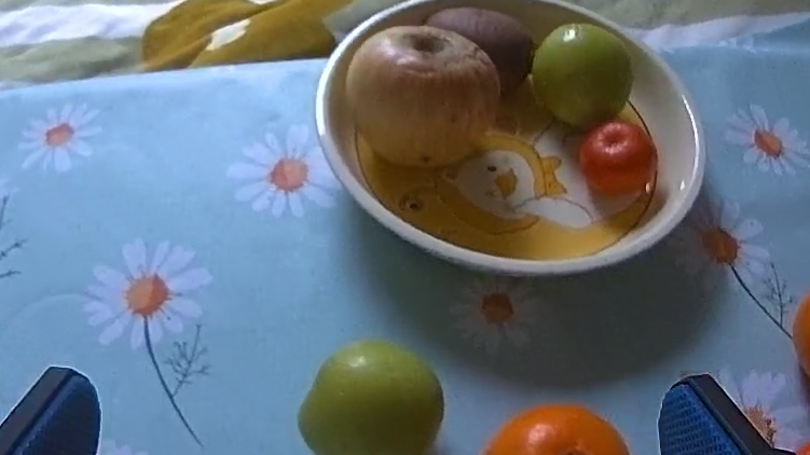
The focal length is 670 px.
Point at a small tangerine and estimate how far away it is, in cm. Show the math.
Location: (615, 157)
Edge pixels: (602, 123), (631, 194)
Size in pixels = √((631 − 602)² + (194 − 123)²) = 77 px
Actual size ≈ 3.7 cm
Depth = focal length × actual size ÷ size in pixels = 670 × 3.7 ÷ 77 = 32.2 cm
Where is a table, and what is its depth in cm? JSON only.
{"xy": [194, 280], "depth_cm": 29.9}
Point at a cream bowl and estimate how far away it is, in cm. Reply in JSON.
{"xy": [678, 113], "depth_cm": 33.2}
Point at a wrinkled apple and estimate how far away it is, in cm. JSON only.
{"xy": [422, 96], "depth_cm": 28.7}
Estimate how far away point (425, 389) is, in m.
0.226
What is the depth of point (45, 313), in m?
0.284
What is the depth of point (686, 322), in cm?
28.4
